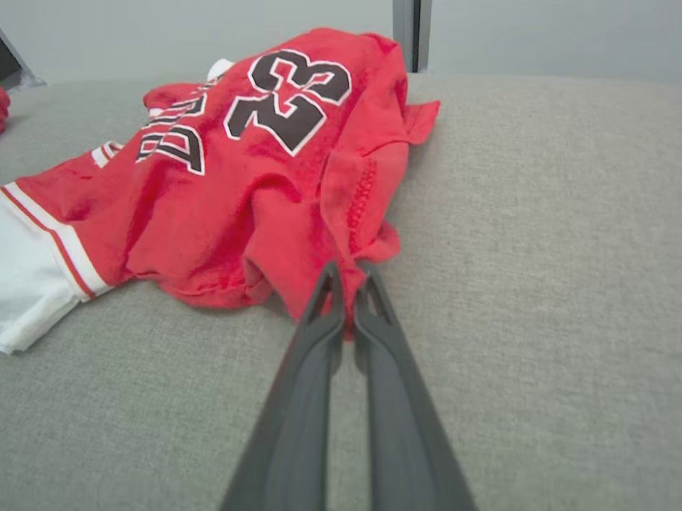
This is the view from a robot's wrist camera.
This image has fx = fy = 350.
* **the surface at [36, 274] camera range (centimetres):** 21.0
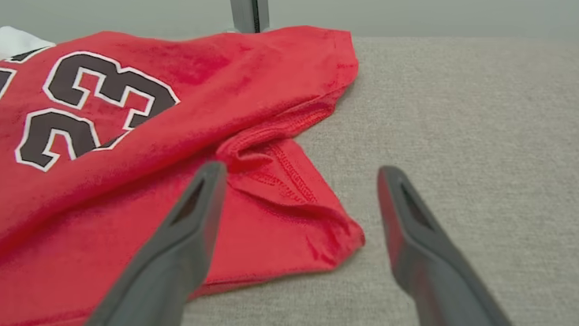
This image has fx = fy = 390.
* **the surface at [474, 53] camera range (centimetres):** 35.0
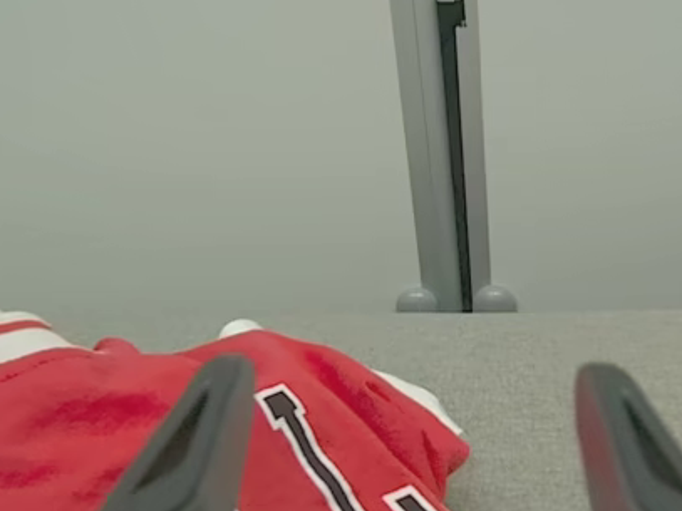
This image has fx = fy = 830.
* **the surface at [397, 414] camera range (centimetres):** 25.4
